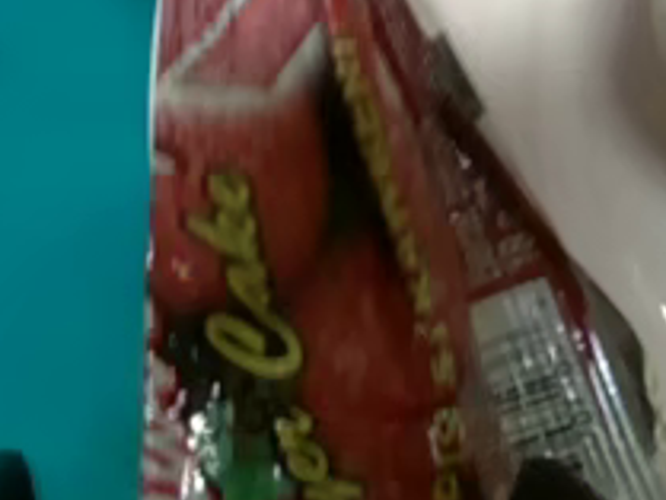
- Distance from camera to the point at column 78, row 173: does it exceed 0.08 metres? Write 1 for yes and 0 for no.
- 1
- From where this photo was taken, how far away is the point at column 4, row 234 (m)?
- 0.143 metres
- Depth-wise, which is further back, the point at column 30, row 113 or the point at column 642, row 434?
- The point at column 30, row 113
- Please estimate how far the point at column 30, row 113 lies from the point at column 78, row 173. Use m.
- 0.012 metres
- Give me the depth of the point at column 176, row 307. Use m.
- 0.083 metres
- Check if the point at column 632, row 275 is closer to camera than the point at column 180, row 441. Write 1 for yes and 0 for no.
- 0
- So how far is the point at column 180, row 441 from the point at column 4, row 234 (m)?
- 0.070 metres
